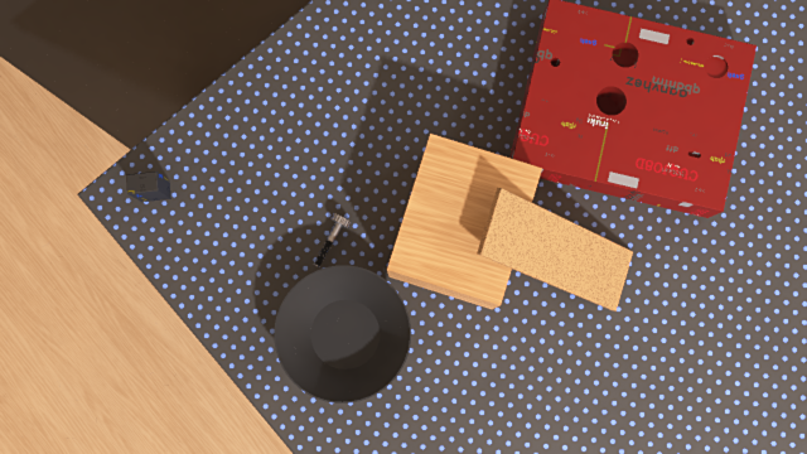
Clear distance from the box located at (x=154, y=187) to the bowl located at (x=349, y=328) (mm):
151 millimetres
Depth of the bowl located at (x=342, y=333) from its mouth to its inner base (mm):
38 millimetres
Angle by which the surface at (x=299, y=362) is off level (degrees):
53 degrees
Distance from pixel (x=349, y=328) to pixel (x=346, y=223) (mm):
99 millimetres
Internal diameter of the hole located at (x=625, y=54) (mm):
25 millimetres
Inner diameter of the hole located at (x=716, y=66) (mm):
22 millimetres
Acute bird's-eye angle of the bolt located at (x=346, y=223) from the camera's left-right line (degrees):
62 degrees
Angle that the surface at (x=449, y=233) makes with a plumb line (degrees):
90 degrees
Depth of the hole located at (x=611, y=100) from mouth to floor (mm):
38 millimetres
